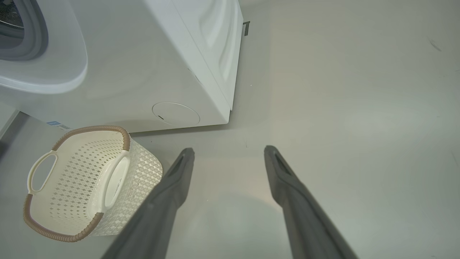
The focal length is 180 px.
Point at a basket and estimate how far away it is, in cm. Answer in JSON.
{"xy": [77, 196], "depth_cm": 44.7}
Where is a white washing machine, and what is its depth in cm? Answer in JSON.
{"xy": [123, 63], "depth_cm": 26.7}
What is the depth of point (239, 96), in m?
0.470
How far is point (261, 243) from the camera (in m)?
0.291
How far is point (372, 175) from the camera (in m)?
0.284
